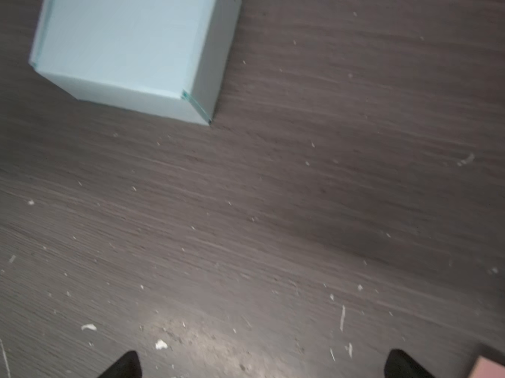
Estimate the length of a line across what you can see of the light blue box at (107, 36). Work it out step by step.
True size: about 15.9 cm
Edges: (38, 22), (226, 60)
Apparent size = sqrt((226 - 38)^2 + (60 - 22)^2) = 192 px
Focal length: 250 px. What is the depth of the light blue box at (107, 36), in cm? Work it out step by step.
Depth = focal length * true size / apparent size = 250 * 15.9 / 192 = 20.7 cm
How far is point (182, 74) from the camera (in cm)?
18.0
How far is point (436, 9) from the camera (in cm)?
18.5
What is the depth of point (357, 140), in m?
0.192
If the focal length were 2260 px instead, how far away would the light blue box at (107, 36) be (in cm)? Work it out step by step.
Depth = focal length * true size / apparent size = 2260 * 15.9 / 192 = 187.2 cm
